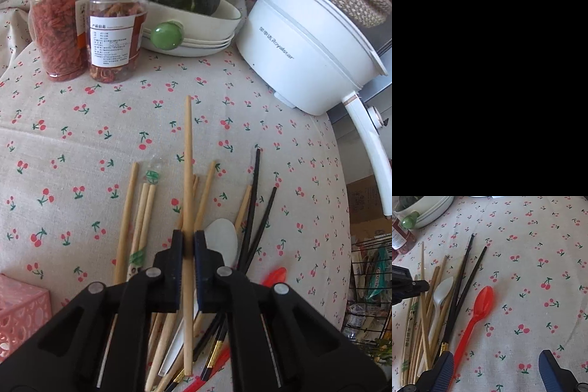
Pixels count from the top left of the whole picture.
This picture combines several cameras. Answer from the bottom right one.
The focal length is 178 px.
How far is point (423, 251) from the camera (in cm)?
33.9
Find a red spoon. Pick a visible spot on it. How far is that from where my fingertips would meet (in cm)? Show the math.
Where the fingertips would meet: pixel (499, 357), depth: about 12.9 cm
Red spoon: pixel (480, 308), depth: about 22.5 cm
Ahead = object depth - fingertip depth = 22.5 - 12.9 = 9.6 cm
Right of the fingertips: about -2.2 cm
Down from the fingertips: about -3.7 cm
Straight-line distance = sqrt(ahead^2 + right^2 + down^2) = sqrt(9.6^2 + (-2.2)^2 + (-3.7)^2) = 10.5 cm
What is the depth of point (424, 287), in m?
0.253
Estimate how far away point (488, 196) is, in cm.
34.8
